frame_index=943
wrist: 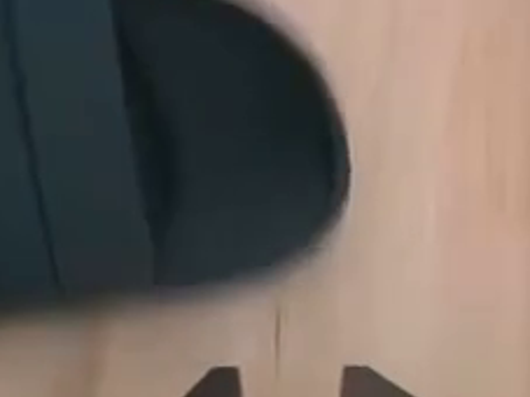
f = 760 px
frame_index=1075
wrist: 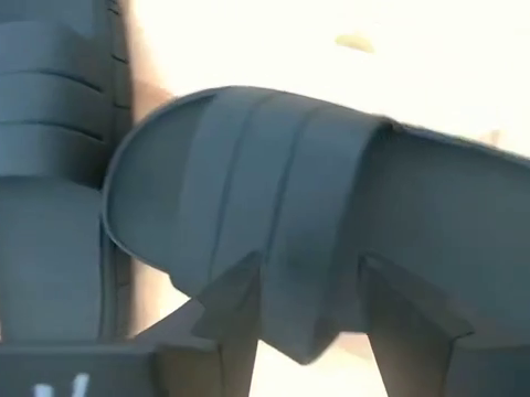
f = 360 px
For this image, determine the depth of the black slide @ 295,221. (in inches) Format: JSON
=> {"value_in": 4.6}
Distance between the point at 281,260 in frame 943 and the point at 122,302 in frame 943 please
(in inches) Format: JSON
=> {"value_in": 2.0}
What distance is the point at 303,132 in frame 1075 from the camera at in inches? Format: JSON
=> {"value_in": 4.5}
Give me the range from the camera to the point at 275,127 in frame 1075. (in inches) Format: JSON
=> {"value_in": 4.7}
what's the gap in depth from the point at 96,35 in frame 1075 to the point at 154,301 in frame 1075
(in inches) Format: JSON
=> {"value_in": 1.4}
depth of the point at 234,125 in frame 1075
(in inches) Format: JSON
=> {"value_in": 4.9}
